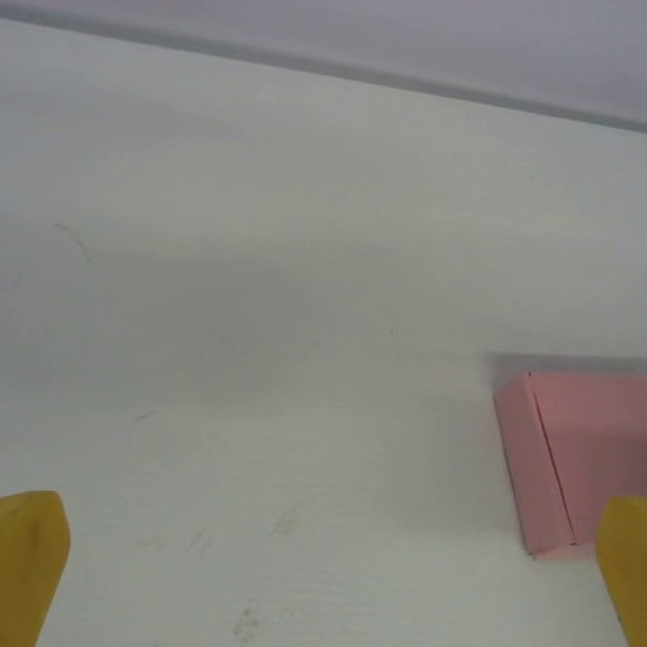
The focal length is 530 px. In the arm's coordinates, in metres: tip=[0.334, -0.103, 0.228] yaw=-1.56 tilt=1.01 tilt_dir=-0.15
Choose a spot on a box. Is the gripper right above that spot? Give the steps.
Box: at (630, 458)
Where the gripper would land: (233, 592)
Gap right in the image ~ 0.209 m
Gap up in the image ~ 0.066 m
Image right, in the arm's axes = (cos(yaw), sin(yaw)) = (cos(-1.56), sin(-1.56)) = (0.011, -1.000)
Image up, in the arm's axes = (-sin(yaw), cos(yaw)) = (1.000, 0.011)
Move = gap right * image right + gap up * image up = 0.209 * (0.011, -1.000) + 0.066 * (1.000, 0.011) = (0.068, -0.208) m
New position = tip + move = (0.334, -0.103) + (0.068, -0.208) = (0.402, -0.311) m
Length of the move = sqrt(0.068**2 + (-0.208)**2) = 0.219 m
Lined up (within 0.02 m)? 0.219 >= 0.02, so no
